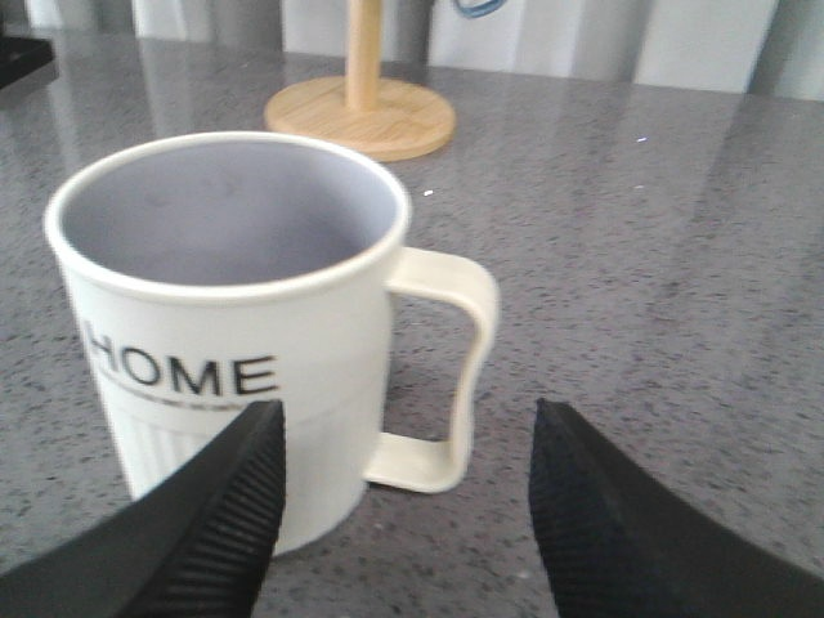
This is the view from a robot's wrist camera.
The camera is 171 mm above the work surface.
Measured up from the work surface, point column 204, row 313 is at 92 mm.
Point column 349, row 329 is 76 mm above the work surface.
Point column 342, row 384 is 59 mm above the work surface.
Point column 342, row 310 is 83 mm above the work surface.
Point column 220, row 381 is 73 mm above the work surface.
